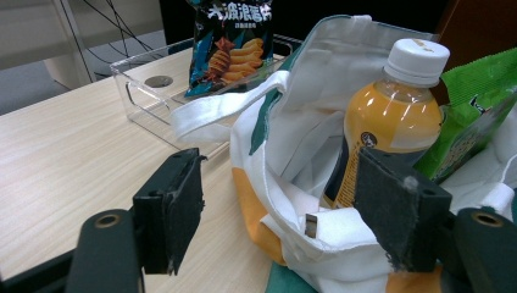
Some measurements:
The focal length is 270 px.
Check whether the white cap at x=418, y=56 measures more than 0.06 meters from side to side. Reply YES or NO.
NO

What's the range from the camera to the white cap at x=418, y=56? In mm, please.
Approximately 143 millimeters

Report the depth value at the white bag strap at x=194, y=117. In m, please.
Approximately 0.202 meters

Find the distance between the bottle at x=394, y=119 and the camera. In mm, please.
Approximately 160 millimeters

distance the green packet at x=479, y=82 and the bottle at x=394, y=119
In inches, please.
Approximately 2.8 inches

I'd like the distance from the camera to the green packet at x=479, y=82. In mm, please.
Approximately 176 millimeters

